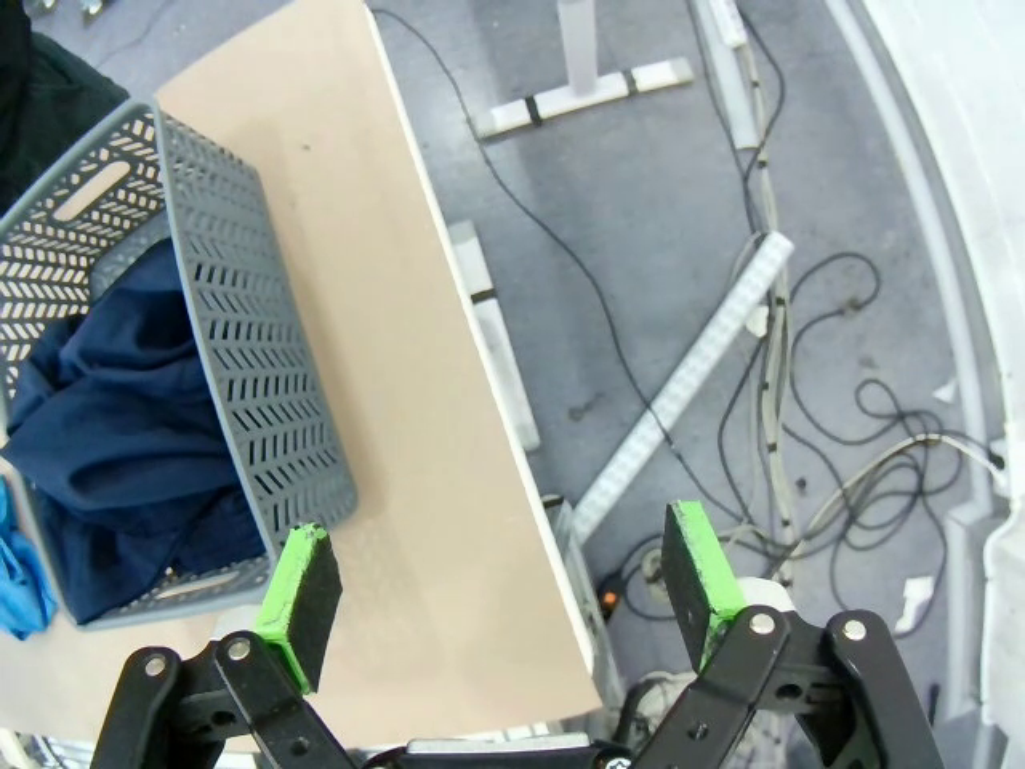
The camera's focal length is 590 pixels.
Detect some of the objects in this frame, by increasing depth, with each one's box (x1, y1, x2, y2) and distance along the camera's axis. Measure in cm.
1. dark blue cloth: [3, 240, 264, 622]; 28.2 cm
2. gray plastic basket: [0, 101, 357, 628]; 34.1 cm
3. black cable: [790, 252, 964, 638]; 113.2 cm
4. white metal stand: [474, 0, 693, 138]; 113.4 cm
5. black cable: [684, 0, 762, 234]; 117.0 cm
6. white metal stand: [573, 232, 793, 543]; 117.5 cm
7. white metal stand: [448, 221, 541, 452]; 127.4 cm

